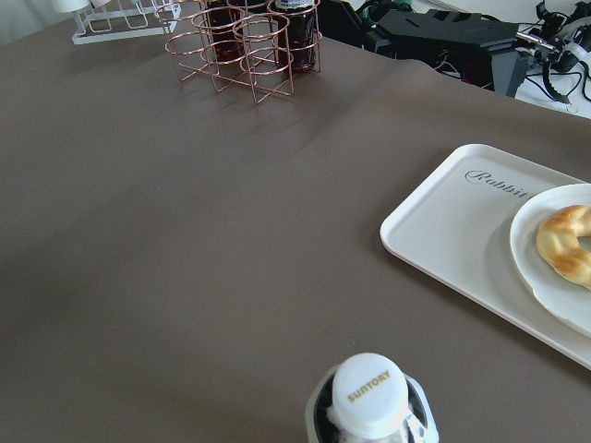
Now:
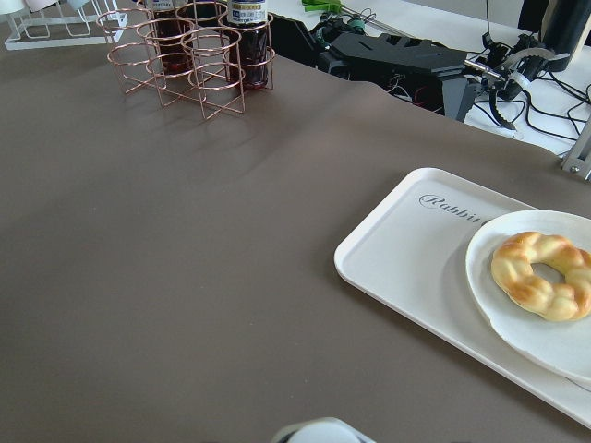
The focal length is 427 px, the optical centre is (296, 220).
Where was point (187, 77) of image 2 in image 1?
[239, 62]
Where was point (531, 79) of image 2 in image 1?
[588, 50]
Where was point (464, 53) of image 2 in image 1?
[516, 26]
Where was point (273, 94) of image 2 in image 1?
[321, 76]
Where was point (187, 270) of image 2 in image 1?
[244, 243]
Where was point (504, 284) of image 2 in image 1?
[549, 257]
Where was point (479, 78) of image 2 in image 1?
[532, 51]
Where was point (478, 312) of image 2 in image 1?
[522, 283]
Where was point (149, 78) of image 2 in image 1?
[203, 66]
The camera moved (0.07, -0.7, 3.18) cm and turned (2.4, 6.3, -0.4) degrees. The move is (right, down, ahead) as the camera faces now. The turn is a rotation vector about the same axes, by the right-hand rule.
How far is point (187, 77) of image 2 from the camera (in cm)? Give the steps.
In image 1: (239, 62)
Lens distortion: small
Without the rotation = (239, 62) rotated by (-2.4, -6.3, 0.4) degrees = (193, 78)
Parallax in x = 193 - 187 = 6 px, too small to triangulate
Estimated depth ≈ 77.8 cm
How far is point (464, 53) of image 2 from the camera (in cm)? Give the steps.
In image 1: (516, 26)
Lens distortion: small
Without the rotation = (516, 26) rotated by (-2.4, -6.3, 0.4) degrees = (458, 57)
Parallax in x = 458 - 464 = -6 px, too small to triangulate
Estimated depth ≈ 77.5 cm
